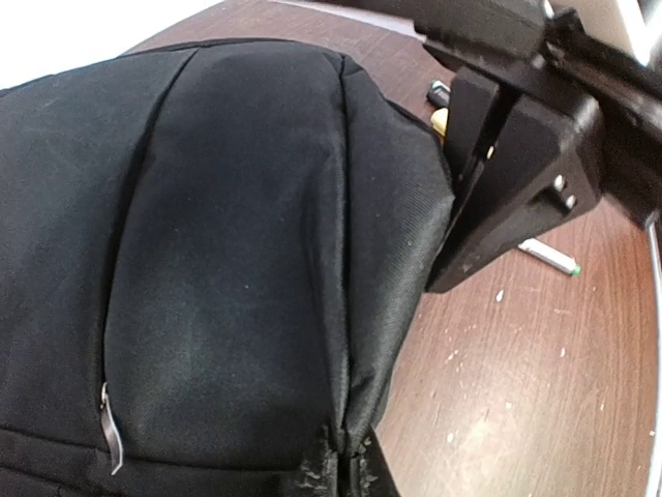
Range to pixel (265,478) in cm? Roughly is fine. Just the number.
9

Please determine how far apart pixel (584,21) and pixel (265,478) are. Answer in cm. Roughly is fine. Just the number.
17

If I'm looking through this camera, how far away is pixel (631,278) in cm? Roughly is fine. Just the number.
25

